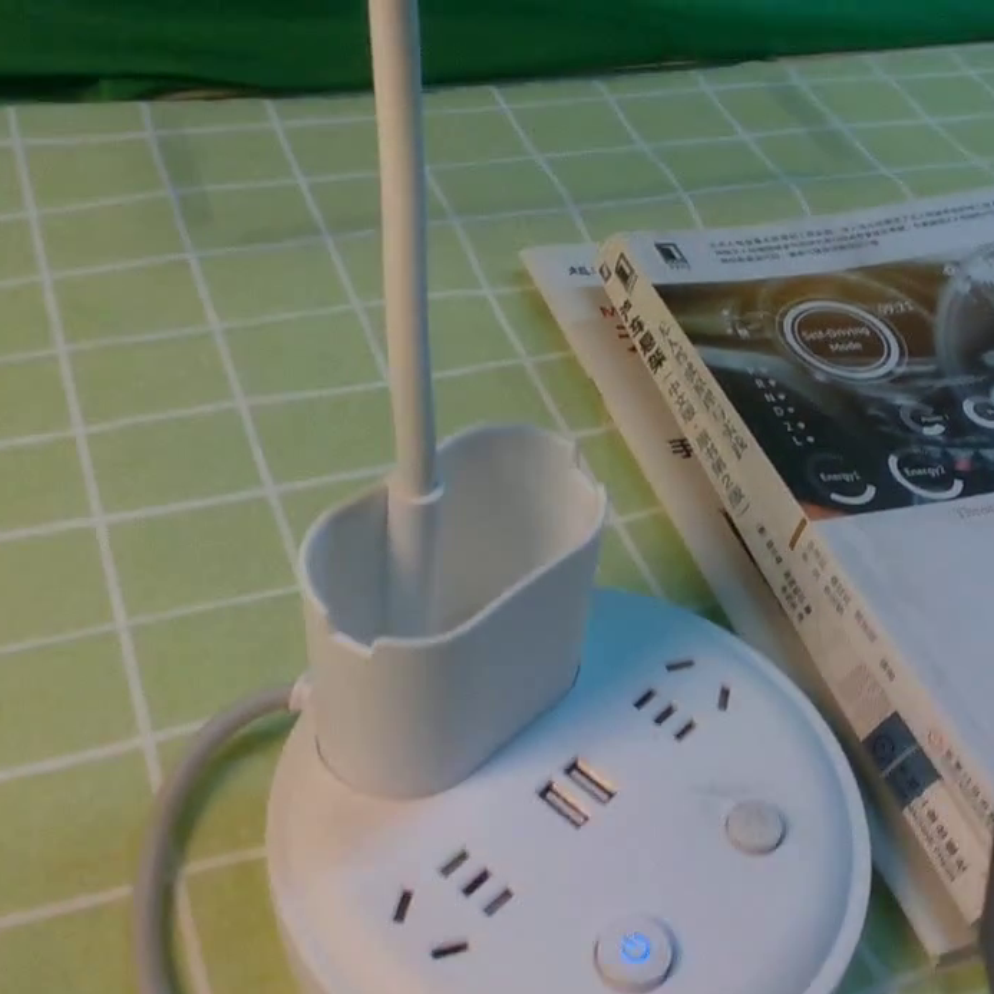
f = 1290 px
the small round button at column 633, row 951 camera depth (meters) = 0.265
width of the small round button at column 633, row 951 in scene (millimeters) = 16
